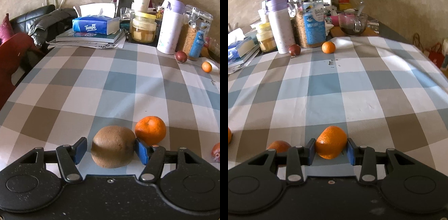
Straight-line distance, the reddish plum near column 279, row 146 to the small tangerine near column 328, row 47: 11.0 inches.
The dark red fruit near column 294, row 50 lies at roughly 12.4 inches from the camera.
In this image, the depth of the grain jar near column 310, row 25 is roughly 11.7 inches.
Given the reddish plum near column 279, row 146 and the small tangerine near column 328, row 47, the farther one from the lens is the small tangerine.
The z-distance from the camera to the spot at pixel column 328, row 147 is 4.7 inches.
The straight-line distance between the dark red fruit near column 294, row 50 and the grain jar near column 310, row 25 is 3.4 inches.
